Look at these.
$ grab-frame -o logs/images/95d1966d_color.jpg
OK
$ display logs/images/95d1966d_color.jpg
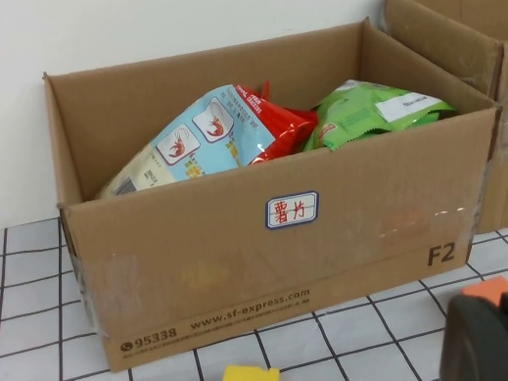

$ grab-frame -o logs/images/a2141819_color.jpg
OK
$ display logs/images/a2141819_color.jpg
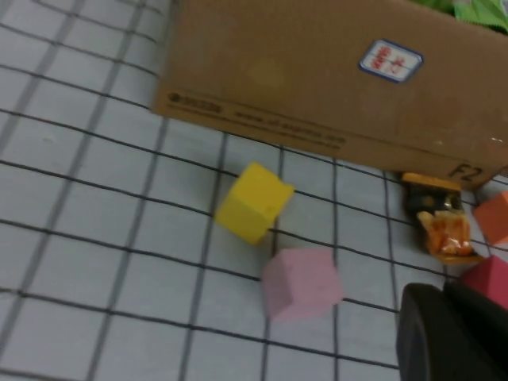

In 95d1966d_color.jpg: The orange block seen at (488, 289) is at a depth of 17.4 inches.
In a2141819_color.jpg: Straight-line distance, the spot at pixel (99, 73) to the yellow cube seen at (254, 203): 6.8 inches.
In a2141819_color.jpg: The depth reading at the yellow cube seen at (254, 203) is 12.4 inches.
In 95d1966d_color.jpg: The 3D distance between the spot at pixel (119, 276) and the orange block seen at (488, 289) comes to 10.6 inches.
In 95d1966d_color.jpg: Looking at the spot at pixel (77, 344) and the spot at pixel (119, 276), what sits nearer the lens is the spot at pixel (119, 276).
